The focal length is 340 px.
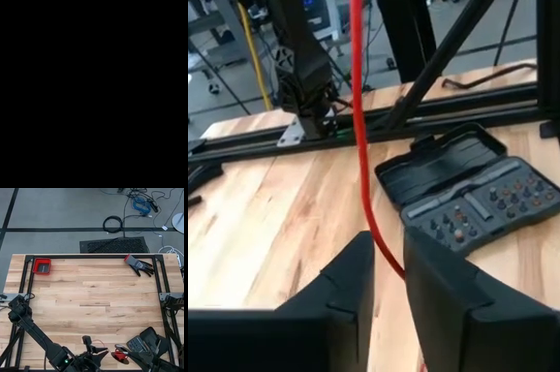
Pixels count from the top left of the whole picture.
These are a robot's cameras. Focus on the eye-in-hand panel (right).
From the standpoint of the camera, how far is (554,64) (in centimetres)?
41.0

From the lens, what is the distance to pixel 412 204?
1.321ft

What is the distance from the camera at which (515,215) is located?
351 millimetres

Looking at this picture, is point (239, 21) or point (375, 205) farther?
point (239, 21)

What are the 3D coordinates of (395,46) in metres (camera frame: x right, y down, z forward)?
(0.055, -0.372, 0.896)

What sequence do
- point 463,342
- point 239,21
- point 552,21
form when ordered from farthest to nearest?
point 239,21 > point 552,21 > point 463,342

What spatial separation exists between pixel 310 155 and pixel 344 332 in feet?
1.85

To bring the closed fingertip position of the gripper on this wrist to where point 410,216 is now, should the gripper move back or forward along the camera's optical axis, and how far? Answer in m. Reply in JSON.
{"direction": "forward", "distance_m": 0.278}

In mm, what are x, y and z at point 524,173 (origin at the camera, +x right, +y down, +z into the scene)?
(169, -14, 386)

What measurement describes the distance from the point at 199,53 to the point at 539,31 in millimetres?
3600

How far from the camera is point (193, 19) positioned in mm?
3200

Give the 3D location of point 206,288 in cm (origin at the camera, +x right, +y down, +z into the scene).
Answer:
(-22.6, 13.9, 43.5)

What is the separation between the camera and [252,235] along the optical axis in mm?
486

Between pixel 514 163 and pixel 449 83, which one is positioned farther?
pixel 449 83

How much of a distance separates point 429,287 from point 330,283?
0.080 ft

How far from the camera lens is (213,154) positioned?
27.38 inches

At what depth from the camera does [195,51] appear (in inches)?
129.04

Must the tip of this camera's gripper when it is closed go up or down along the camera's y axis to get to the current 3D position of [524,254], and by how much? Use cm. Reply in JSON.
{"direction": "down", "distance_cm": 4.7}

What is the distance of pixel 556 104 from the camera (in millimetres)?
442

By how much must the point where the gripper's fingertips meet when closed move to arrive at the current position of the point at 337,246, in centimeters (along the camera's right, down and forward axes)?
(-5.1, 5.6, 30.8)

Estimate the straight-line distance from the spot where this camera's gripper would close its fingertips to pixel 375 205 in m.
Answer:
0.34

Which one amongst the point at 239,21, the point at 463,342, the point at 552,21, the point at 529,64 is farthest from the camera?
the point at 239,21

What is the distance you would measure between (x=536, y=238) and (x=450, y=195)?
0.10 meters

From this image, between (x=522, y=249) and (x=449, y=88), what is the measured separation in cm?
35.4

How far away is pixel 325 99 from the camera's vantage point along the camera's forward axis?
1.851ft

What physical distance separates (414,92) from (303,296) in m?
0.45

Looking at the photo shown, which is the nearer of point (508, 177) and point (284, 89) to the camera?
point (508, 177)
